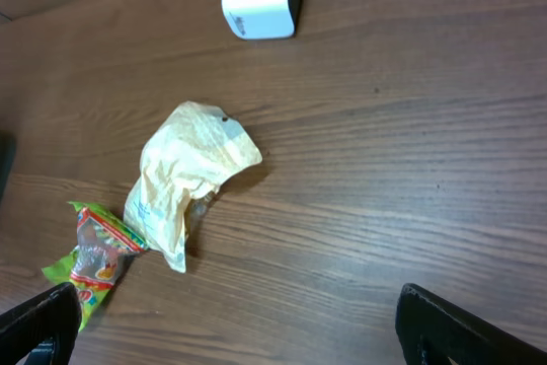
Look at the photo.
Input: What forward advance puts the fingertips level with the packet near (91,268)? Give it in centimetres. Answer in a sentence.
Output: The forward distance from the fingertips along the approach axis to the packet near (91,268) is 26 cm.
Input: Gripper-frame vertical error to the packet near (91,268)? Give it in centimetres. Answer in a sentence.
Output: The up/down offset of the packet near (91,268) from the tool axis, in the tool frame, is 20 cm down.
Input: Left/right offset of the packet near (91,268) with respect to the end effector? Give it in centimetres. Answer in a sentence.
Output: The arm's lateral step to align the jaws with the packet near (91,268) is 18 cm left.
